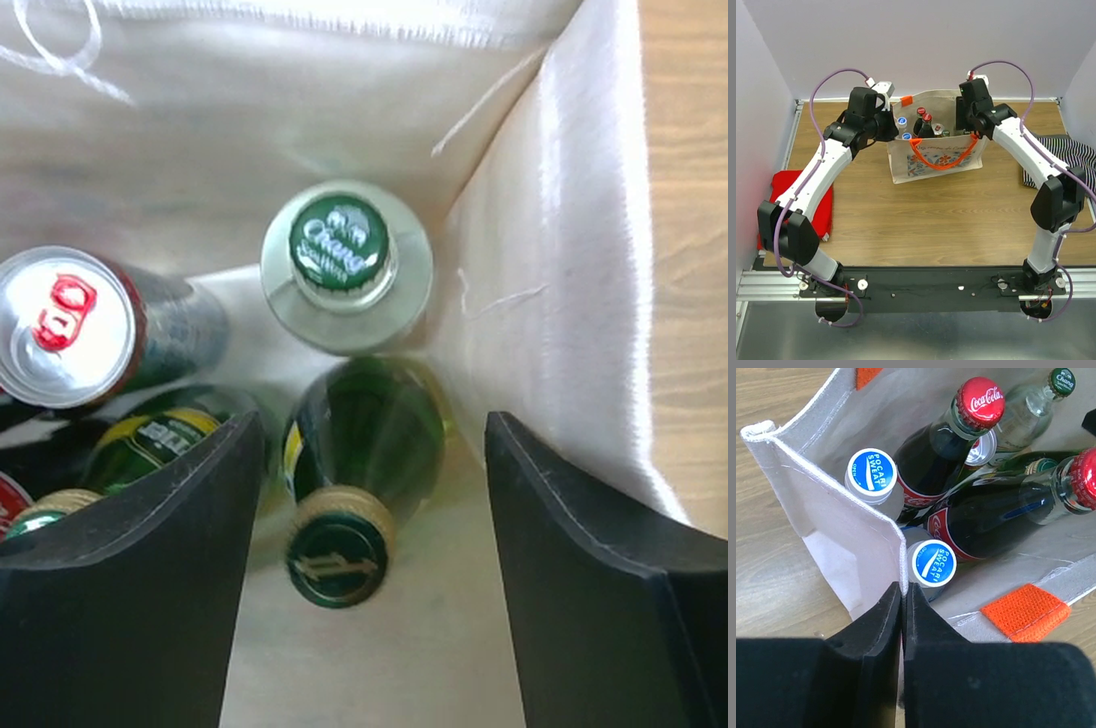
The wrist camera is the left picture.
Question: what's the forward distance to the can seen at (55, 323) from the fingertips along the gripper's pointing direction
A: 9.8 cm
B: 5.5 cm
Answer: B: 5.5 cm

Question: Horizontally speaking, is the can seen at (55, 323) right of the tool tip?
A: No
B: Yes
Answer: A: No

